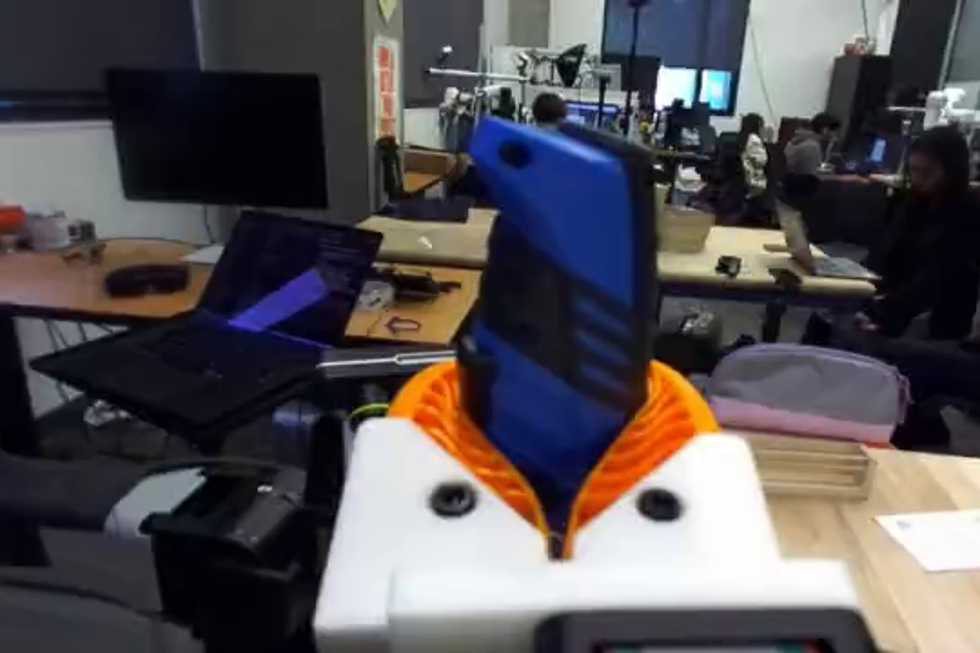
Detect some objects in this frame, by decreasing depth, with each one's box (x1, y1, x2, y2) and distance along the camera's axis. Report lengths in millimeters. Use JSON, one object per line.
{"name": "black monitor", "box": [603, 54, 662, 105], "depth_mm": 5417}
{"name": "black monitor", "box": [840, 132, 906, 174], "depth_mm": 5179}
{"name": "silver laptop", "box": [777, 205, 877, 281], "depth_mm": 2179}
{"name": "black monitor", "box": [107, 69, 328, 209], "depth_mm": 1636}
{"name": "black laptop", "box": [31, 210, 383, 435], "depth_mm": 1021}
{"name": "wooden tray", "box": [739, 434, 875, 501], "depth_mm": 773}
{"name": "gray pink pouch", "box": [706, 345, 911, 444], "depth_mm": 764}

